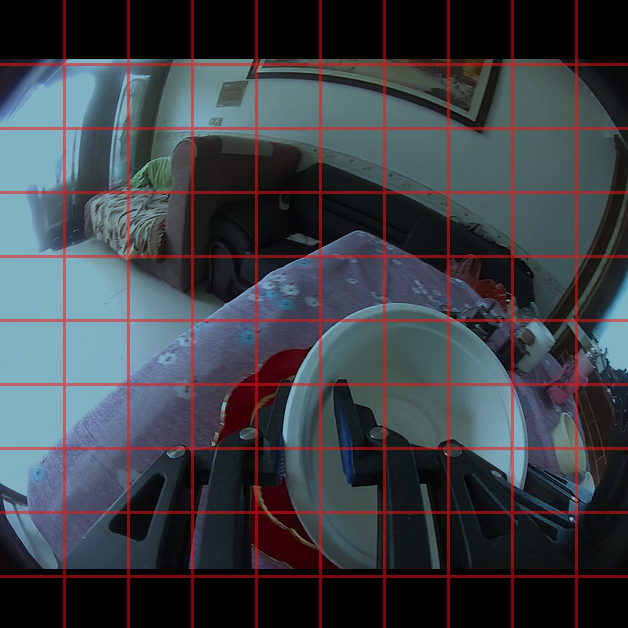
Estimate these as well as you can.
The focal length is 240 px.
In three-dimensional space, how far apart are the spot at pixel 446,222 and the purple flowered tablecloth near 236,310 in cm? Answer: 151.4 cm
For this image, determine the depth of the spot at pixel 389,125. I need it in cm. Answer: 120.3 cm
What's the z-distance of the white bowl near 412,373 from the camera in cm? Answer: 15.4 cm
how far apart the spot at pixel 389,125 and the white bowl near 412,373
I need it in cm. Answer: 182.1 cm
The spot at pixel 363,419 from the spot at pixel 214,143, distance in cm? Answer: 127.3 cm
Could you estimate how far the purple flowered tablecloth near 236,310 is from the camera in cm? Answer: 28.4 cm
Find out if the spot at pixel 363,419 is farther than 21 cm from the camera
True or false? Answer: false
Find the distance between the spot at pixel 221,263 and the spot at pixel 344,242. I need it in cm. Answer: 97.3 cm
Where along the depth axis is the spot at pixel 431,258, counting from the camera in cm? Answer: 130.5 cm
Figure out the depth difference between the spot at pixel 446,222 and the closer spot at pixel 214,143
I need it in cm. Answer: 44.1 cm
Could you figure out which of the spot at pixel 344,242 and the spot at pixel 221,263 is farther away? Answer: the spot at pixel 221,263
